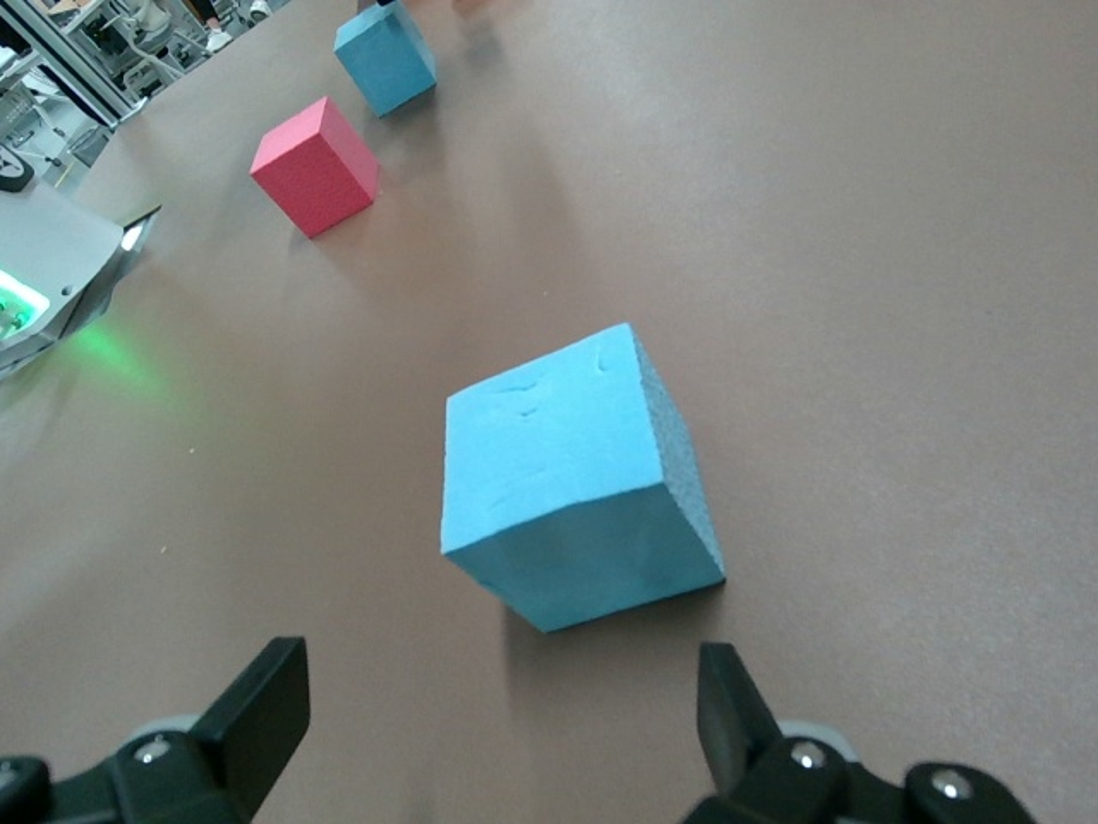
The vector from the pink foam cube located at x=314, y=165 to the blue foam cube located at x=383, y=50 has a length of sixteen centimetres.
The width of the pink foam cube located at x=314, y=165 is eight centimetres.
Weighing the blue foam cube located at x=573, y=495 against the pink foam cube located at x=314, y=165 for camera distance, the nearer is the blue foam cube.
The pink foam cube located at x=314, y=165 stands six centimetres high.
